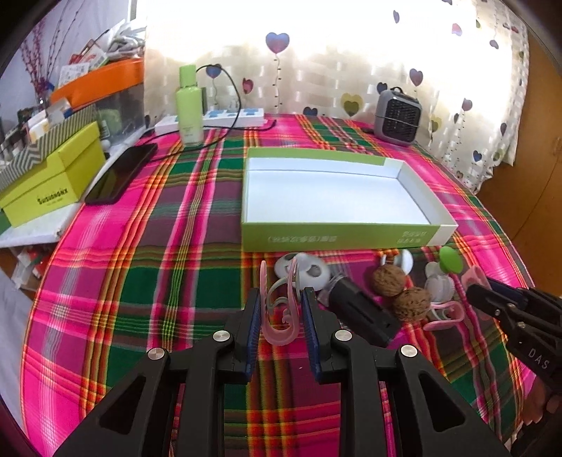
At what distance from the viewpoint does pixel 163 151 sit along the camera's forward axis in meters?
0.330

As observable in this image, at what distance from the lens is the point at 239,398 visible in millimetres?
111

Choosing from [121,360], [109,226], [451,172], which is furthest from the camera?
[451,172]

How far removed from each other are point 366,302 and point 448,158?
38.17 inches

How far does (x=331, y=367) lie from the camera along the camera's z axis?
64mm

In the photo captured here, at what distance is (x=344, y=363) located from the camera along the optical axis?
6.5 cm

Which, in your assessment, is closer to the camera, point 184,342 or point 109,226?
point 184,342

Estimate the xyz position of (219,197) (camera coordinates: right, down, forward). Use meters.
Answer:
(-0.072, -0.048, 0.242)

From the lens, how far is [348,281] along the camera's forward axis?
0.155 m

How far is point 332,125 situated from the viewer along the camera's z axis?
0.478 meters

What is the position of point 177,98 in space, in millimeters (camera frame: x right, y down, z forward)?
(-171, -234, 274)

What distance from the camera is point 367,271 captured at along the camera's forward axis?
7.30 inches

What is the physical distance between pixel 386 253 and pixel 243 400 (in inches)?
7.18

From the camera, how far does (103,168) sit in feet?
0.999

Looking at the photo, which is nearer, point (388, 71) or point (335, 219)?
point (335, 219)

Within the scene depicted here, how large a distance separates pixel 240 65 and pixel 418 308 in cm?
62.6

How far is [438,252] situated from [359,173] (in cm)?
16.0

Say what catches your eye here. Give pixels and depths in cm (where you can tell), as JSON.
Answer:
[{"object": "pink curly hook", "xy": [281, 316]}, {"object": "grey heater", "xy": [397, 115], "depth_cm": 39.0}, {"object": "black cylinder", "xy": [358, 313], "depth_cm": 13.9}, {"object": "black phone", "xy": [119, 175], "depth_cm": 25.6}, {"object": "green bottle", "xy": [190, 109], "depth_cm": 29.4}, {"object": "power strip", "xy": [224, 118], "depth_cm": 39.6}]
